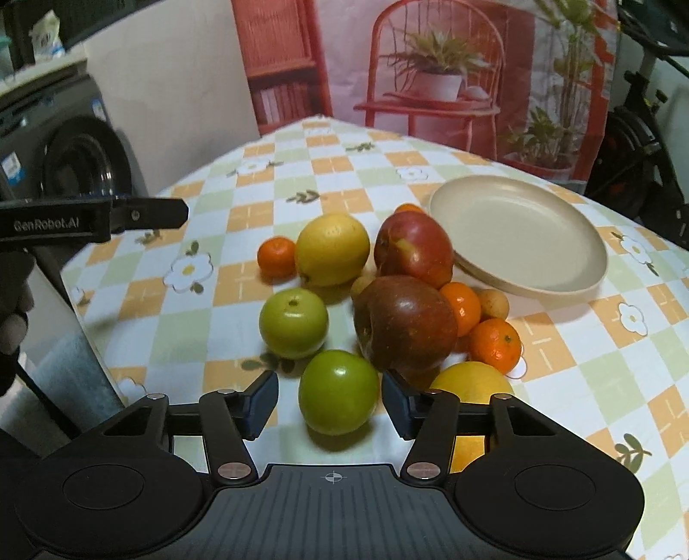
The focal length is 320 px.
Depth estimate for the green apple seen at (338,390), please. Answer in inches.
6.3 inches
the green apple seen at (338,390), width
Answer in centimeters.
4.4 centimeters
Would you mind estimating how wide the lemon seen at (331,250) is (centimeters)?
6.0 centimeters
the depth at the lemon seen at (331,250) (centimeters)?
23.4 centimeters
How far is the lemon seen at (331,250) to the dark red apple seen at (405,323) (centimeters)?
8.9 centimeters
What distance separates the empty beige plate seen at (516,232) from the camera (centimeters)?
28.9 centimeters
